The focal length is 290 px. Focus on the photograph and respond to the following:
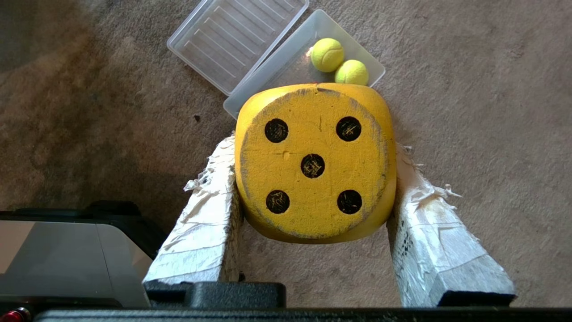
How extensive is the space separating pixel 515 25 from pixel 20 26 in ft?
3.53

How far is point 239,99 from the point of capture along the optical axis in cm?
58.9

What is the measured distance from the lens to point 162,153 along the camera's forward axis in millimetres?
608

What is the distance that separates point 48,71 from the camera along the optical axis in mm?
616

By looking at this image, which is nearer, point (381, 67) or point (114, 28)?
point (381, 67)

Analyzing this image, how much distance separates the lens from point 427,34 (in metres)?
0.62

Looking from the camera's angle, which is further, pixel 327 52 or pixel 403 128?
pixel 403 128

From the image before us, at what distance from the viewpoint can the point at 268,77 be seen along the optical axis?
61.0 centimetres

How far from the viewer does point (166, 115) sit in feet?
2.01

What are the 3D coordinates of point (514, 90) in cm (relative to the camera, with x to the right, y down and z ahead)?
(49.1, -15.7, 61.9)

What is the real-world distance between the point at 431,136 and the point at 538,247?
1.069 ft

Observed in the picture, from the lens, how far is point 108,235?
1.181 feet

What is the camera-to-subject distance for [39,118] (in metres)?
0.61

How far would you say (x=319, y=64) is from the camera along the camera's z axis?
567 millimetres

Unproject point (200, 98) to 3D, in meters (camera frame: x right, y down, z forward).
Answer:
(-0.184, -0.138, 0.613)

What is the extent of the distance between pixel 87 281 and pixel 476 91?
0.77m

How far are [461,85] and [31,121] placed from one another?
930mm

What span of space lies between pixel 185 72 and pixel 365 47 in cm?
39.1

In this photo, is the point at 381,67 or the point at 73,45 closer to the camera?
the point at 381,67

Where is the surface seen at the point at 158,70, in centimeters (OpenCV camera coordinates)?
(-27.7, -19.9, 61.6)

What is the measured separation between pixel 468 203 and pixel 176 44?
710 mm
